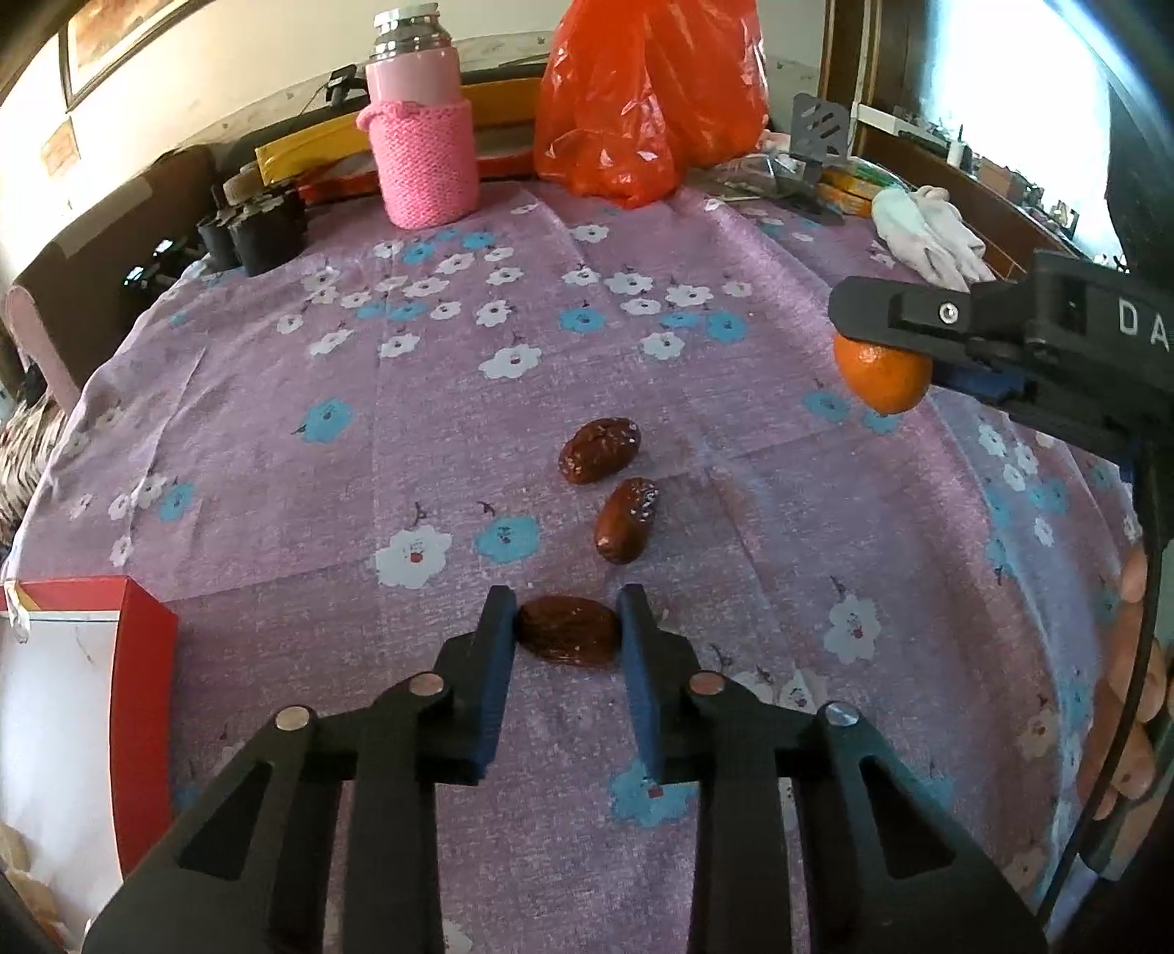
1. What's the end-to-end length of the dark brown date seen at (605, 445)? I need it in centimeters. Answer in a sentence.
It measures roughly 3 centimeters.
2. open gripper how much for the dark brown date seen at (605, 445)? I need it in centimeters. Tell me briefly.
2 centimeters or so.
3. What's farther from the viewpoint: the dark brown date seen at (605, 445) or the pink bottle seen at (417, 120)? Tell me briefly.
Looks like the pink bottle.
4. how far away is the orange plastic bag from the camera in this shot
I need it in centimeters. Tell me briefly.
Maybe 25 centimeters.
